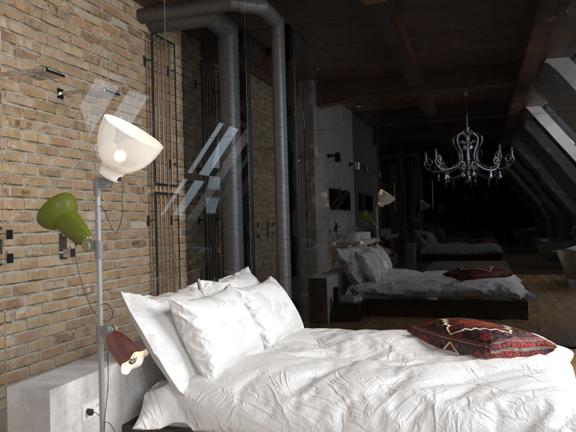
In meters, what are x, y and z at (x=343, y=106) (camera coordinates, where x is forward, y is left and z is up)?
(5.85, -0.52, 1.03)

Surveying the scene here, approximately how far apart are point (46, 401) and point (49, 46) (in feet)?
5.08

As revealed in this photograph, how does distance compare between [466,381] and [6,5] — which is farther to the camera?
[466,381]

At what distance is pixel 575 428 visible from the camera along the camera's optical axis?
232cm

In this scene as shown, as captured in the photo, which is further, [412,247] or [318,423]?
[412,247]

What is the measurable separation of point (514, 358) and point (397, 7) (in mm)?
3652

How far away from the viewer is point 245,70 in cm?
516

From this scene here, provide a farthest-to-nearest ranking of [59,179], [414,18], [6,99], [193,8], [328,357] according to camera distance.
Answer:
[414,18] > [193,8] > [328,357] > [59,179] > [6,99]

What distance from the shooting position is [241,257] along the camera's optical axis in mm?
4967

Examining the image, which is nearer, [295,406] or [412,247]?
[295,406]

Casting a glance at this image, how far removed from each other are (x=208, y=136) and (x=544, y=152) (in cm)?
292

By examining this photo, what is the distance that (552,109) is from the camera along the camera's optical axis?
532 cm

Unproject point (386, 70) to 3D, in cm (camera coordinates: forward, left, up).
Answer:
(573, -91, 135)

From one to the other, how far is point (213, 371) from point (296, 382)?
389 mm

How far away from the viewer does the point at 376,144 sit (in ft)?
18.9

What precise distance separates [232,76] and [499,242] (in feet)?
8.89

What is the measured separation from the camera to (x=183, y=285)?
3.98m

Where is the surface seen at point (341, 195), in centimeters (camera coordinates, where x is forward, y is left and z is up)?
(586, -50, 20)

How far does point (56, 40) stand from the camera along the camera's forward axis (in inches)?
111

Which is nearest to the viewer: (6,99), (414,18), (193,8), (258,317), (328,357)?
(6,99)

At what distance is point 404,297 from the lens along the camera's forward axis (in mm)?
5681

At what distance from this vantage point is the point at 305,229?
19.6ft

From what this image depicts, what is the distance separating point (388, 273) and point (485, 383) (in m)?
2.98
